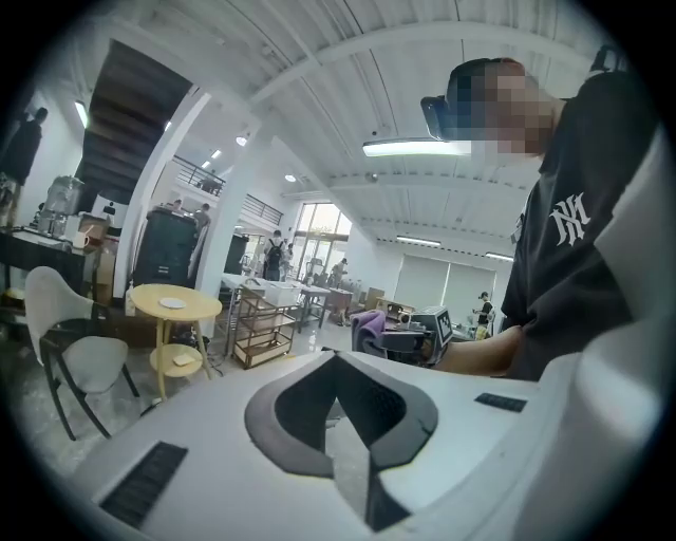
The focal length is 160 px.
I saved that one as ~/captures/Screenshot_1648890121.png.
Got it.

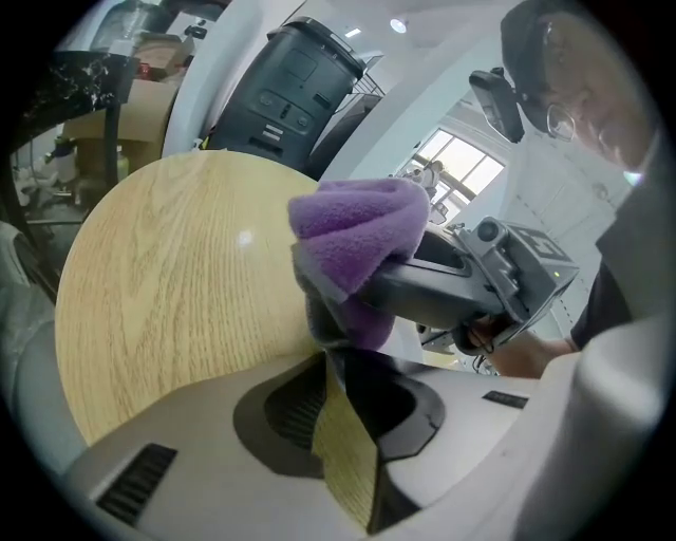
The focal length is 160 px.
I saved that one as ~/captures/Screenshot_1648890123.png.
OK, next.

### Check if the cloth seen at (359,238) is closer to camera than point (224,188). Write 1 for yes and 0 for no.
1

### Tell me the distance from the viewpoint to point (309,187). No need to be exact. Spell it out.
thirty-three centimetres

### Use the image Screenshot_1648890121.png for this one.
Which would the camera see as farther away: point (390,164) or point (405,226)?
point (405,226)

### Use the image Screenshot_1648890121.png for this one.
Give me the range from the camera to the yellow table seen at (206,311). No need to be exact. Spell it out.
seventy-five centimetres

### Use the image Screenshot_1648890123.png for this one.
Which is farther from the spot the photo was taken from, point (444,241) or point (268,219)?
point (268,219)

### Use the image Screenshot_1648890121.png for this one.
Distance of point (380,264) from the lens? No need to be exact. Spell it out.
four hundred forty-seven centimetres

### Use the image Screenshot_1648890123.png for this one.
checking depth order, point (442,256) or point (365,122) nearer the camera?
point (442,256)

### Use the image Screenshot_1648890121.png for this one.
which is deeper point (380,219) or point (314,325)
point (380,219)

